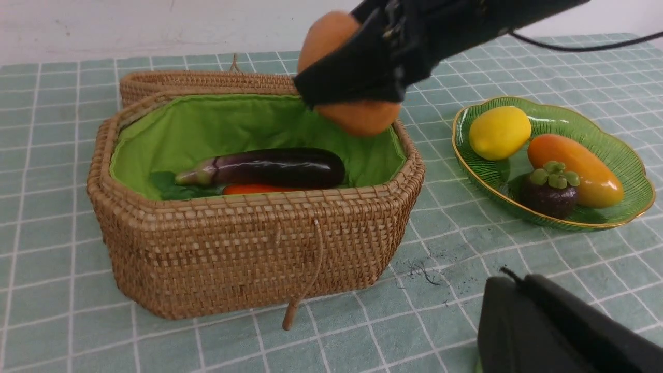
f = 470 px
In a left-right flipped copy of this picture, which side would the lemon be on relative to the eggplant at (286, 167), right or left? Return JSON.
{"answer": "left"}
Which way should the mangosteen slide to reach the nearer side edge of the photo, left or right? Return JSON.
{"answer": "right"}
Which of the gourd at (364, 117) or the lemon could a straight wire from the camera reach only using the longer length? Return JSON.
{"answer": "the lemon"}
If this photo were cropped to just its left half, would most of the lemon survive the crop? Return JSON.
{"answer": "no"}
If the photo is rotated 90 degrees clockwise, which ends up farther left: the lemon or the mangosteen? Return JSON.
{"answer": "the mangosteen"}
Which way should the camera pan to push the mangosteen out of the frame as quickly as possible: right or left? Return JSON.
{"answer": "left"}
